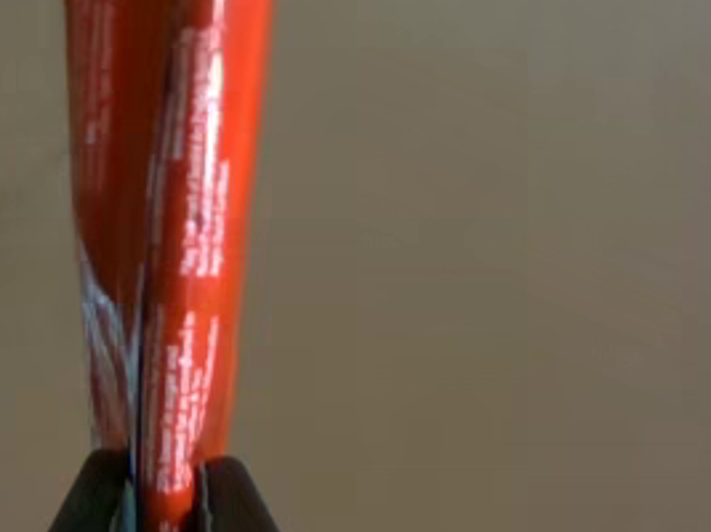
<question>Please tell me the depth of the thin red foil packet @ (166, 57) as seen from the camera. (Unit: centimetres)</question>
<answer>8.5 cm.</answer>
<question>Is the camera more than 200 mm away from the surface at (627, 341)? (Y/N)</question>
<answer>Y.</answer>
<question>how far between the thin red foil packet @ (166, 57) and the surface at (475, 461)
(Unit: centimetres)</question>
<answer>44.8 cm.</answer>
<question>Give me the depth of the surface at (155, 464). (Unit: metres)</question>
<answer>0.085 m.</answer>
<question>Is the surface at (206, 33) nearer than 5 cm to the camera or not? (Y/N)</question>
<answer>N.</answer>
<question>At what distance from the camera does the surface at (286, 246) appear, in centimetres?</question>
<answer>42.8 cm.</answer>
